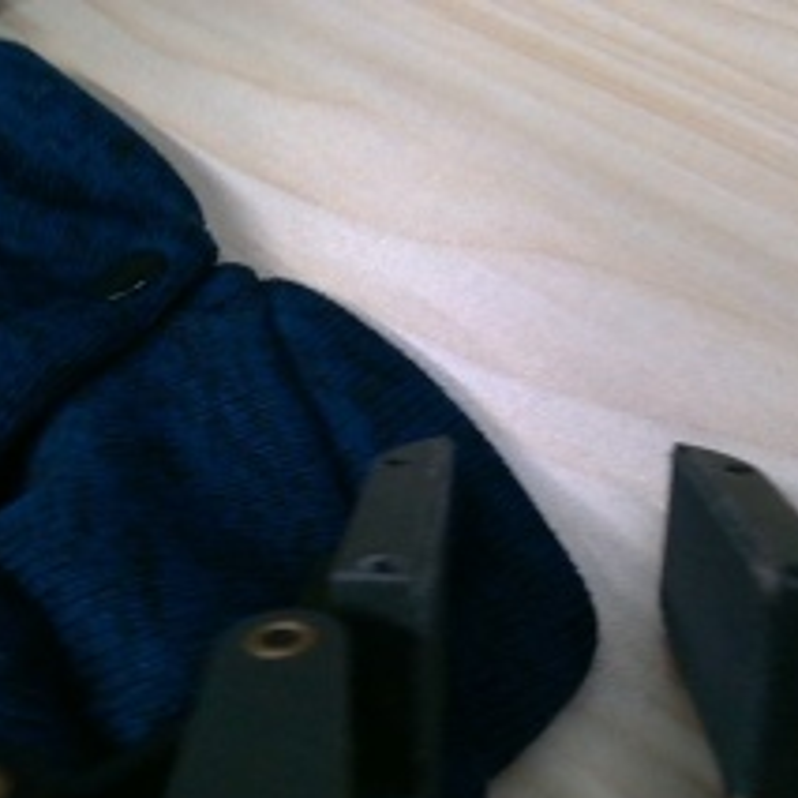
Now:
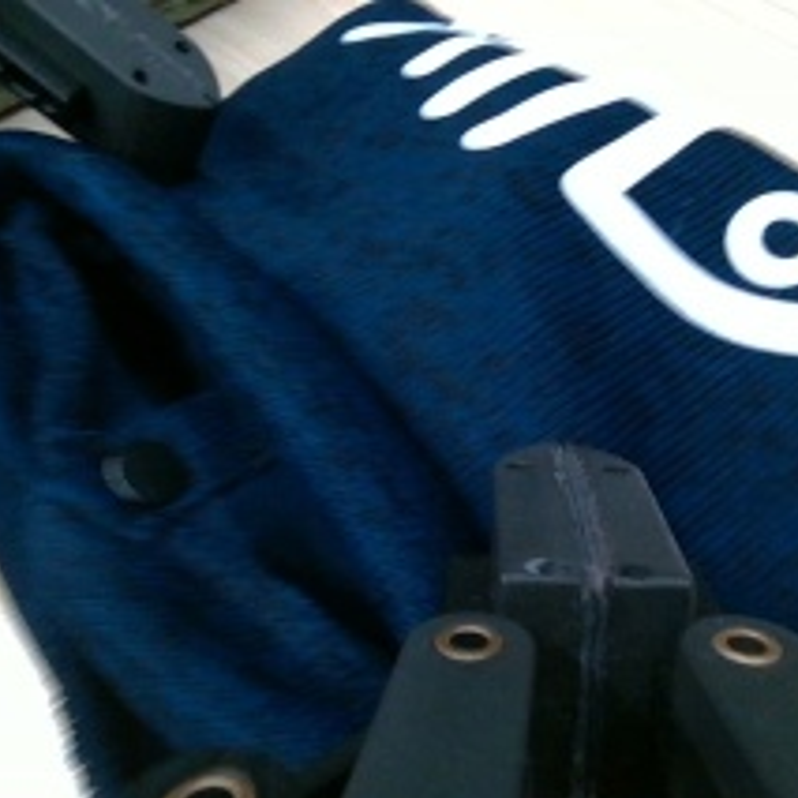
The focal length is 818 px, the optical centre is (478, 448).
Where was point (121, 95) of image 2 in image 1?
moved
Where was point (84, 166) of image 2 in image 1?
moved
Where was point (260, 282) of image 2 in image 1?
moved
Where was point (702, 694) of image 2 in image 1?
on the gripper
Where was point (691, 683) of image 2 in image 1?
on the gripper
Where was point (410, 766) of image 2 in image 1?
on the gripper
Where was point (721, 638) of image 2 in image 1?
on the gripper
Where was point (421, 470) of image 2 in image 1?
moved
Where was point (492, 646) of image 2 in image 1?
on the gripper
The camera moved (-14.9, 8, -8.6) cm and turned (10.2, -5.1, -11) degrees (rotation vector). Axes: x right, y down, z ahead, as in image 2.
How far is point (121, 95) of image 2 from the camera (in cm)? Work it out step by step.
Same point in image 1: it moved, so can't triangulate
Depth ≈ 15.2 cm
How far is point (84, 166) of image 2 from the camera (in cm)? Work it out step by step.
Same point in image 1: it moved, so can't triangulate
Depth ≈ 15.5 cm
